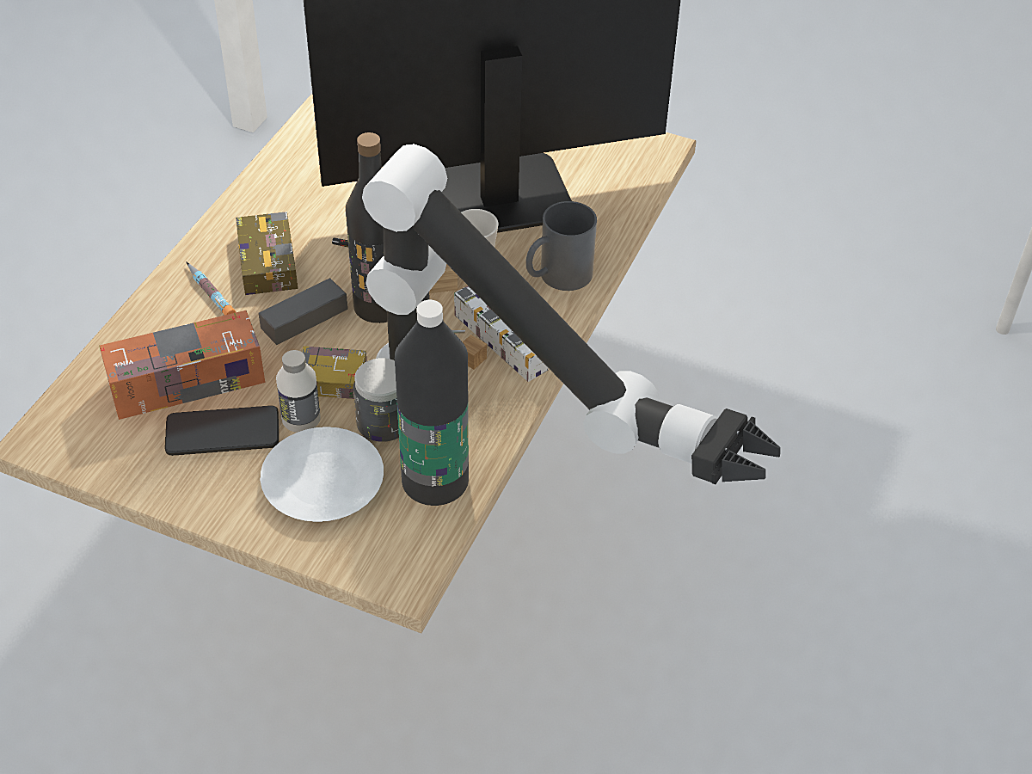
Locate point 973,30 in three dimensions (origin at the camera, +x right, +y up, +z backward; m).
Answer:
(1.181, 0.921, -3.851)

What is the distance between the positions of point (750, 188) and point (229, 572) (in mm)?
1505

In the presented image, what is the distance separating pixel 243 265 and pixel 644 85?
26.04 inches

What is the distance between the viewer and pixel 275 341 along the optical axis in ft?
6.93

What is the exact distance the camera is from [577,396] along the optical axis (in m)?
1.93

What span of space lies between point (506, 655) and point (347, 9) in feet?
3.65

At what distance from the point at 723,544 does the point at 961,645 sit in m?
0.44

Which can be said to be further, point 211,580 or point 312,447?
point 211,580

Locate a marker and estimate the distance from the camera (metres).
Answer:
(211,291), 2.171 metres

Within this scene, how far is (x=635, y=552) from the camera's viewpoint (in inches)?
105.79

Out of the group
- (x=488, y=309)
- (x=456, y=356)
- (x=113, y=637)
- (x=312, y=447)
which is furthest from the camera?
(x=113, y=637)

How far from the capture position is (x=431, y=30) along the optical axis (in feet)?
6.87

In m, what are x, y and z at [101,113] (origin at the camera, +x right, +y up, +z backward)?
(-0.984, 0.649, -3.540)

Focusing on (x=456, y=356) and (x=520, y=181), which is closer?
(x=456, y=356)

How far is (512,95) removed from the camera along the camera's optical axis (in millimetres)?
2179

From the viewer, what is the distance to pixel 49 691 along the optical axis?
247.0cm

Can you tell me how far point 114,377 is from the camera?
1.97 meters

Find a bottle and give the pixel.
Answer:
(433, 409)

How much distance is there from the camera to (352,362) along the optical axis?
6.747 ft
